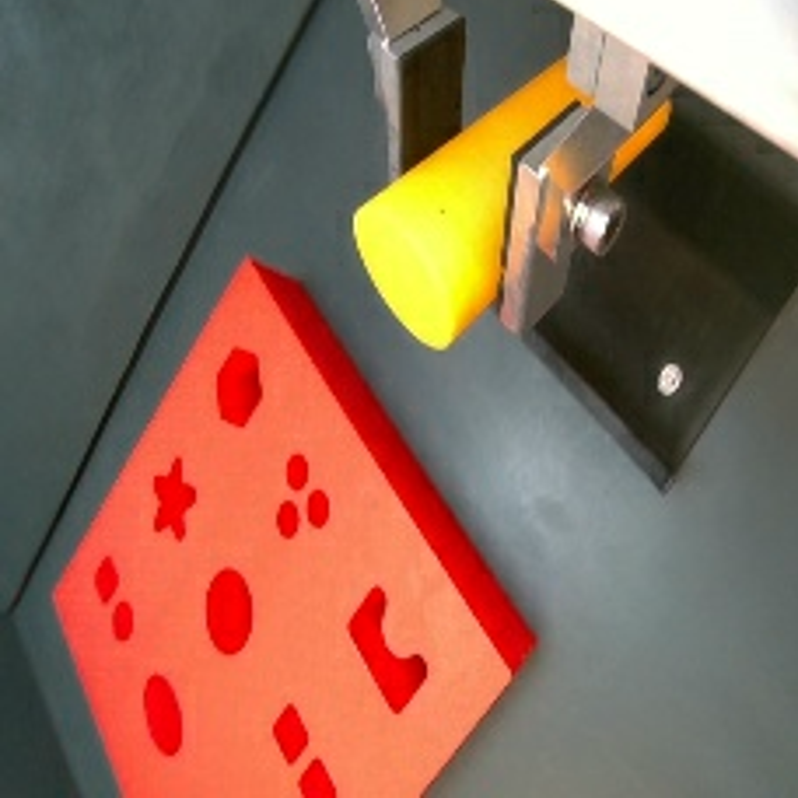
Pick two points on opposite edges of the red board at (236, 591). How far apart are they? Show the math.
Physical span ≈ 24.7 cm
Opposite edges: (86, 691), (422, 470)
Span in pixels = √((422 - 86)² + (691 - 470)²) = 402 px
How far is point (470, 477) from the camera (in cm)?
31.1
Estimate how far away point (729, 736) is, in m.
0.25
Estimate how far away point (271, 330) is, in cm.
31.5
